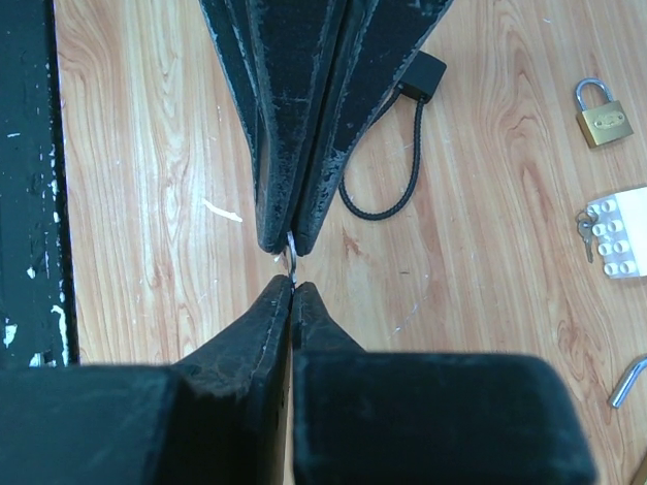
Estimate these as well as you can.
The small brass padlock located at (603, 121) is roughly 3.9 centimeters across.
The z-distance from the camera to the small brass padlock located at (603, 121) is 36.0 centimeters.
